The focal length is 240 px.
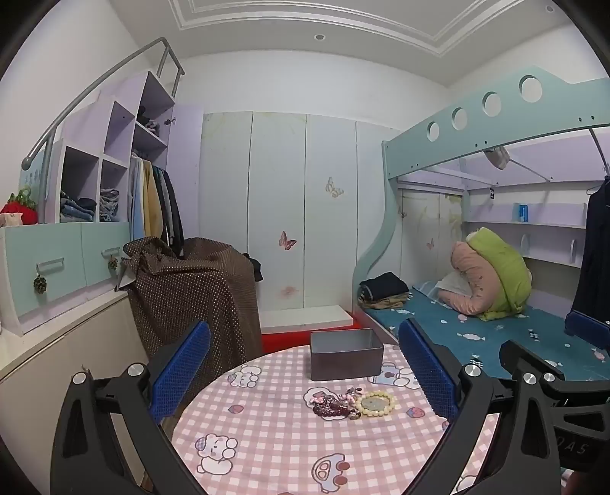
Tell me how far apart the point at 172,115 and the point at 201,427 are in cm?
186.4

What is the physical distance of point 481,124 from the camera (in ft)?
2.361

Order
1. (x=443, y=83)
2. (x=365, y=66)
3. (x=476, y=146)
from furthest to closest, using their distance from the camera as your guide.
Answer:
(x=443, y=83) → (x=365, y=66) → (x=476, y=146)

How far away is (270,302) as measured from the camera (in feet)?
5.632

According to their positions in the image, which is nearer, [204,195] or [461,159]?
[204,195]

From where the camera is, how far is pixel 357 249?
5.886 ft

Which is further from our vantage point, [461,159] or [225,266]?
[461,159]

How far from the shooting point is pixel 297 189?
1660 millimetres

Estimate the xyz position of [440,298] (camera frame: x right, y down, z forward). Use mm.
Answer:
(1022, 328, 1557)

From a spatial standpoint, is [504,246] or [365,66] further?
[365,66]

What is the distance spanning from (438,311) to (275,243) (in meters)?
1.246

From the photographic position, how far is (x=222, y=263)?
3.158 ft

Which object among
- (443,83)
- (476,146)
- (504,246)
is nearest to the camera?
(476,146)

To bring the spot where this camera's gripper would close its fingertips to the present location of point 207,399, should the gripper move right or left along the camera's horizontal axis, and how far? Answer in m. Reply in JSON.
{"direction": "left", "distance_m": 0.180}

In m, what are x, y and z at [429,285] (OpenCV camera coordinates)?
(1.060, 0.259, 1.810)

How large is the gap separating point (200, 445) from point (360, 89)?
7.702 ft

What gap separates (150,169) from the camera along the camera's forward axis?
103.1 centimetres

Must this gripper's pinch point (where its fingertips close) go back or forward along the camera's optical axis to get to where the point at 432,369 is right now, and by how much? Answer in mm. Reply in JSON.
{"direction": "back", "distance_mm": 58}

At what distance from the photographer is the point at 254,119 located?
5.047 ft

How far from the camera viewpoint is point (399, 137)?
1.460 meters

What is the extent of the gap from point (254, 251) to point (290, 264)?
0.274 metres

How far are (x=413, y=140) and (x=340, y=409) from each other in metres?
1.540

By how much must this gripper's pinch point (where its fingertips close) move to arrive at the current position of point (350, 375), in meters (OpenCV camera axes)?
(0.091, 0.205, 0.291)

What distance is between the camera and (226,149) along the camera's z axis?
5.017 feet

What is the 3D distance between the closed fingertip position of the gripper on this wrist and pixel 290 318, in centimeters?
148.1

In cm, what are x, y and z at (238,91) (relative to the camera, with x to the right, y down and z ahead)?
(-52.9, -130.3, 148.9)

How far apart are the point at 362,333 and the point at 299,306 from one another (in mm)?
1285
